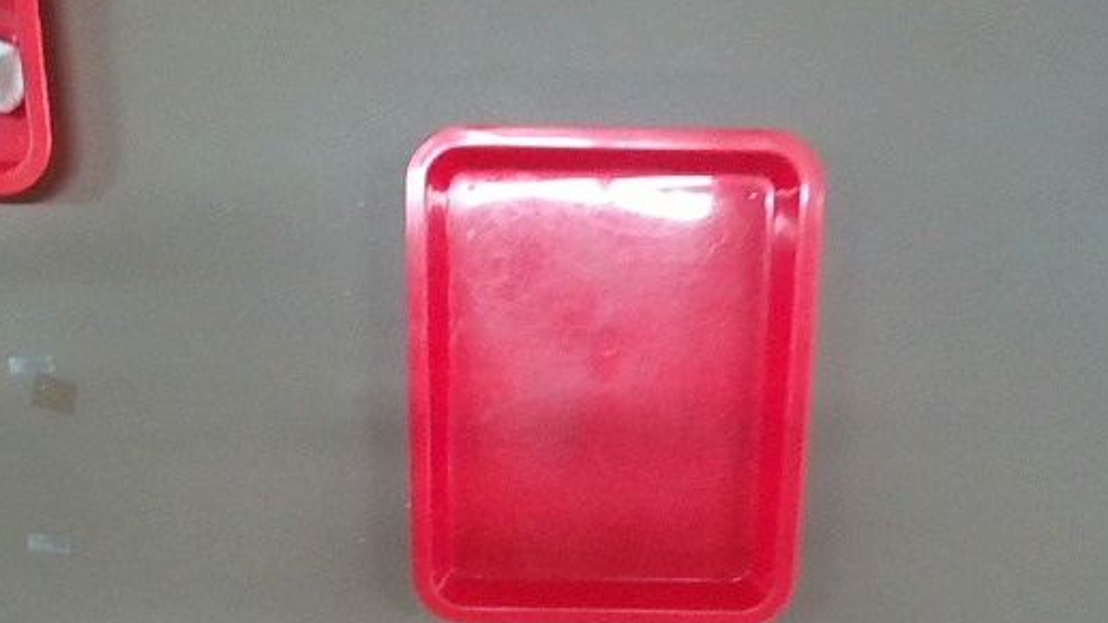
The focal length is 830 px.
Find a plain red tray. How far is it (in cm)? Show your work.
Pixel: (614, 279)
Edge pixels: (410, 377), (806, 377)
Span in pixels = 806 - 410 = 396 px
True span ≈ 26.2 cm
Depth = focal length × true span / span in pixels = 830 × 26.2 / 396 = 54.9 cm
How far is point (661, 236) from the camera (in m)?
0.56
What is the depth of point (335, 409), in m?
0.58
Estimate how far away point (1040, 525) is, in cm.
59.2
